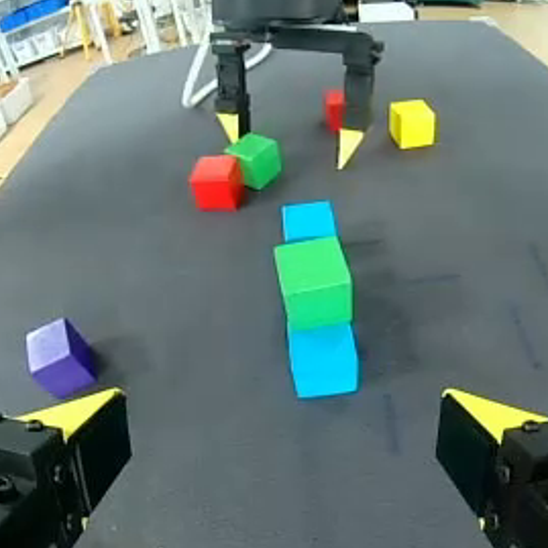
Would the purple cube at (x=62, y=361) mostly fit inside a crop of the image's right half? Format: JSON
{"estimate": "no"}

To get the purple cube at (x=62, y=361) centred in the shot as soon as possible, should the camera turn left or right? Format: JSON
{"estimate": "left"}

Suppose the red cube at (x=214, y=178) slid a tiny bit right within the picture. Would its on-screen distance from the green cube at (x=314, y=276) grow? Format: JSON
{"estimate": "no"}

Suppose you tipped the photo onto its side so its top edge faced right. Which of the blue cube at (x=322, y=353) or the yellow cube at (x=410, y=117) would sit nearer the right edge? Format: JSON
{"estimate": "the yellow cube"}

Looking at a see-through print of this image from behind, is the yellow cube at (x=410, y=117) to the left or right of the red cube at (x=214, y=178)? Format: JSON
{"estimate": "left"}

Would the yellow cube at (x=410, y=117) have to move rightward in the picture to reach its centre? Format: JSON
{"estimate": "no"}

